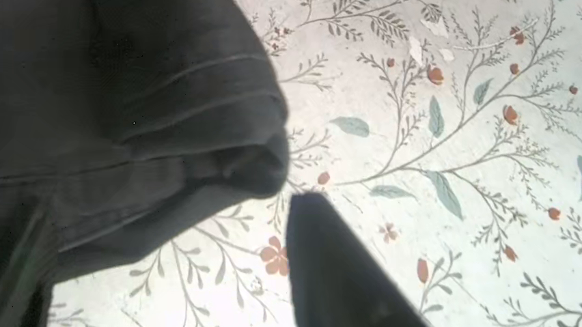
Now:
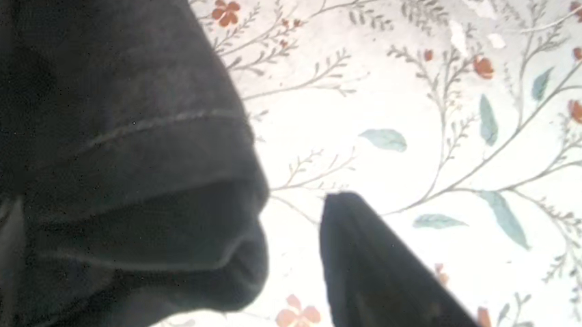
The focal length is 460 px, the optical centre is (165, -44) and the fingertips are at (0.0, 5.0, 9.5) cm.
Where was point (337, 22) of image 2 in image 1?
[318, 32]
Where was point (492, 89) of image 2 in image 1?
[441, 93]
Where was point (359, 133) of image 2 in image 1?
[332, 119]
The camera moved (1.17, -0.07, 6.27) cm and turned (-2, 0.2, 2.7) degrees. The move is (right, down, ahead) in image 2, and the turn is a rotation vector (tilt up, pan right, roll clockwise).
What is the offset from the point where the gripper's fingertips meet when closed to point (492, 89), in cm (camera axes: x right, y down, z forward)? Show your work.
In image 1: (441, 93)
Lens distortion: small
Without the rotation = (441, 93) rotated by (2, -0.2, -2.7) degrees = (442, 63)
Shift in x = 442 - 492 = -50 px
Pixels from centre = 442 - 165 = 277 px
Depth = (focal length · move right - pixels from centre · move ahead) / shift = (460 · 1.17 - 277 · 6.27) / (-50) = (538.2 - 1736.79) / (-50) = -1198.59 / (-50) = 24.0 cm
Right of the camera ≈ 17.1 cm
Down from the camera ≈ 6.5 cm
Offset = (right, down, depth) - fingertips = (17.1, 6.5, 24.0) - (0.0, 5.0, 9.5) = (17.1, 1.5, 14.5) cm
Would the fingertips close on that exact spot? no
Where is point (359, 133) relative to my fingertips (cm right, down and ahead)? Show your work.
In image 1: (332, 119)
Lens distortion: small
Without the rotation = (332, 119) rotated by (2, -0.2, -2.7) degrees = (335, 93)
Shift in y = 93 - 133 = -40 px
Pixels from centre = 93 - (-44) = 137 px
Depth = (focal length · move down - pixels from centre · move ahead) / shift = (460 · (-0.07) - 137 · 6.27) / (-40) = (-32.2 - 858.99) / (-40) = -891.19 / (-40) = 22.3 cm
Right of the camera ≈ 9.4 cm
Down from the camera ≈ 8.0 cm
Offset = (right, down, depth) - fingertips = (9.4, 8.0, 22.3) - (0.0, 5.0, 9.5) = (9.4, 3.0, 12.8) cm
Would the fingertips close on that exact spot? no
